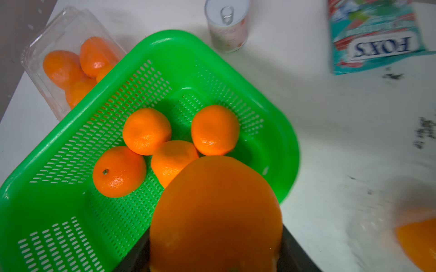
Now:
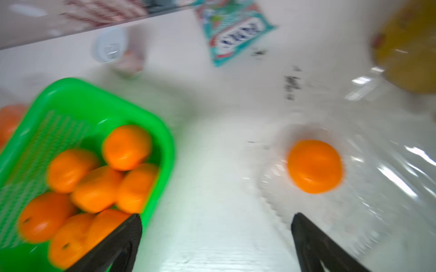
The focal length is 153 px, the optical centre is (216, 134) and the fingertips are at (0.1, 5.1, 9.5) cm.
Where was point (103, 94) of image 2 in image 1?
[219, 62]
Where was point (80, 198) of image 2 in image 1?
[159, 169]
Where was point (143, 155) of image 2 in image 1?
[231, 147]
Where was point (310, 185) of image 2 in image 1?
out of view
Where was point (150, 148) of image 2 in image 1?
[236, 141]
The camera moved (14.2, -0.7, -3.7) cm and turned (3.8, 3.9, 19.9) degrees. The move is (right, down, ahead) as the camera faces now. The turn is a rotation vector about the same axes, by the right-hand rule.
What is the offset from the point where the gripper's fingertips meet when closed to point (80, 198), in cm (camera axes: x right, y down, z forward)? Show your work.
In image 1: (159, 169)
Lens distortion: small
Corrected for the turn = (159, 169) rotated by (-3.8, -3.9, -19.9) degrees = (164, 201)
Parallax in x = 164 − 80 = 84 px
Pixels from centre = 164 − 216 = -52 px
Depth = (focal length × move right − pixels from centre × move ahead) / parallax = (153 × 14.2 − (-52) × (-3.7)) / 84 = (2172.6 − 192.4) / 84 = 1980.2 / 84 = 23.6 cm
Right of the camera ≈ -21.2 cm
Down from the camera ≈ 9.3 cm
From the fingertips = (right, down, depth) − fingertips = (-21.2, 9.3, 23.6) − (0.1, 5.1, 9.5) = (-21.3, 4.2, 14.1) cm
Between the fingers? no
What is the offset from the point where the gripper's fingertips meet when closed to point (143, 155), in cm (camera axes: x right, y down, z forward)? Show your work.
In image 1: (231, 147)
Lens distortion: small
Corrected for the turn = (231, 147) rotated by (-3.8, -3.9, -19.9) degrees = (226, 153)
Parallax in x = 226 − 143 = 83 px
Pixels from centre = 226 − 216 = 10 px
Depth = (focal length × move right − pixels from centre × move ahead) / parallax = (153 × 14.2 − 10 × (-3.7)) / 83 = (2172.6 − (-37)) / 83 = 2209.6 / 83 = 26.6 cm
Right of the camera ≈ -12.8 cm
Down from the camera ≈ 3.4 cm
From the fingertips = (right, down, depth) − fingertips = (-12.8, 3.4, 26.6) − (0.1, 5.1, 9.5) = (-12.9, -1.7, 17.1) cm
Between the fingers? no
